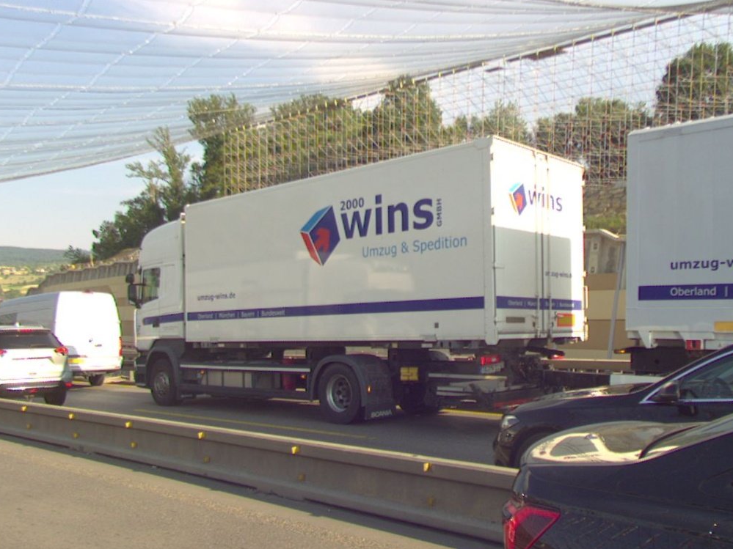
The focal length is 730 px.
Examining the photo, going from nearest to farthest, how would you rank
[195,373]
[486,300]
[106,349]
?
1. [486,300]
2. [195,373]
3. [106,349]

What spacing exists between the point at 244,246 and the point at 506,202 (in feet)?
17.6

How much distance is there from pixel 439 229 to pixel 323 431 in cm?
337

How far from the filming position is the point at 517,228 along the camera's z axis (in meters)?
10.0

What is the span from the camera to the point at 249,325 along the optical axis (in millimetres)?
13153

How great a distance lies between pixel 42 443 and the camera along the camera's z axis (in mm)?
10035

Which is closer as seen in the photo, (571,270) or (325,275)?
(571,270)

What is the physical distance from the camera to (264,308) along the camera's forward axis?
42.3 feet

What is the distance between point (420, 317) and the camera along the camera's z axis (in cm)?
1039

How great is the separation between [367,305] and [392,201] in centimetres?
158

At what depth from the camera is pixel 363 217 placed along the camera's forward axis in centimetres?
1129

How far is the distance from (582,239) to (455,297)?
2.70 metres

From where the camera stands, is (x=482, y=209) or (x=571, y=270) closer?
(x=482, y=209)

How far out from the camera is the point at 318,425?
1178 cm

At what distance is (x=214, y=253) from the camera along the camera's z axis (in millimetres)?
13998

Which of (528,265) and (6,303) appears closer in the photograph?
(528,265)

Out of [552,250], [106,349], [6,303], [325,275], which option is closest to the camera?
[552,250]

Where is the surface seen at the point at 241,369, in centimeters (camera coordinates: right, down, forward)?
(-224, 166, 1329)

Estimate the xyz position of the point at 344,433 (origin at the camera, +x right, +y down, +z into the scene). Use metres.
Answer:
(-0.32, 2.28, 10.72)

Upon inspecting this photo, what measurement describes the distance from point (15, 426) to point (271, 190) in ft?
17.7

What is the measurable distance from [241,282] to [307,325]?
1948 millimetres

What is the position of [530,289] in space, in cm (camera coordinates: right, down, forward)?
(230, 21, 1018)

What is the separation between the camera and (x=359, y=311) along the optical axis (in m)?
11.3
